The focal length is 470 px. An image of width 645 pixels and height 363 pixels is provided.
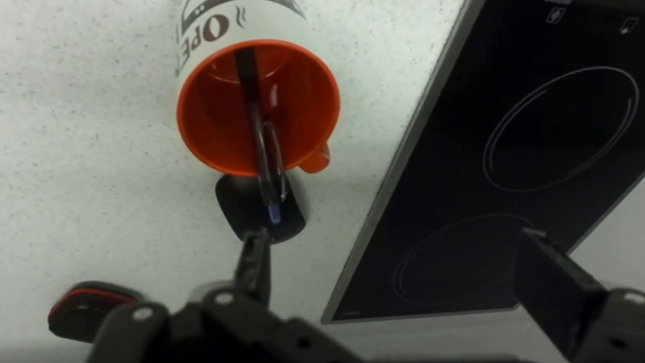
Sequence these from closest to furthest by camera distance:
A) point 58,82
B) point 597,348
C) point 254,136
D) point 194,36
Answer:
point 597,348 < point 194,36 < point 254,136 < point 58,82

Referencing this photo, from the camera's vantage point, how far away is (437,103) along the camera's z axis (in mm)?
377

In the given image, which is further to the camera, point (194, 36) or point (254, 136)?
point (254, 136)

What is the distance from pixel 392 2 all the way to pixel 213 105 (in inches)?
5.43

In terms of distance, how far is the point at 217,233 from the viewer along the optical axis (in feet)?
1.422

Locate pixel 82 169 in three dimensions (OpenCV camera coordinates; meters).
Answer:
(-0.183, -0.009, 0.347)

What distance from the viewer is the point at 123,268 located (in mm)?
437

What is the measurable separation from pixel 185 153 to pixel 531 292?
277mm

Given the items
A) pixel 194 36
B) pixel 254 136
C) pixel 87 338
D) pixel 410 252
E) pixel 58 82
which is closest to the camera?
pixel 194 36

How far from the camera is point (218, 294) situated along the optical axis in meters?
0.114

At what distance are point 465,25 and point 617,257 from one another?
1.583 ft

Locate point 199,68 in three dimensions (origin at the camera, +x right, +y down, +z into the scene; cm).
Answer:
(-5.5, -5.0, 20.5)

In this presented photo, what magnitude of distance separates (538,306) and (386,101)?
245 millimetres

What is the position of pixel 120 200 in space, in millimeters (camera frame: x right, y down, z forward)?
(-167, 15, 377)

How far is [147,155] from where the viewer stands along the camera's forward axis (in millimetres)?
351

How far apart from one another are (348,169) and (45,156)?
0.786 ft

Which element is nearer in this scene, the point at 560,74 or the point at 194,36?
the point at 194,36

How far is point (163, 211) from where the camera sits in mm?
397

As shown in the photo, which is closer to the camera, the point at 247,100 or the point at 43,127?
the point at 247,100

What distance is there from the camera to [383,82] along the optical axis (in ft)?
1.167

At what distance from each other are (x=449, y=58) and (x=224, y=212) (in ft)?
0.701

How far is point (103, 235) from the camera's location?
0.400 m

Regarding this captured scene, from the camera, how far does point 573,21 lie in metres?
0.350
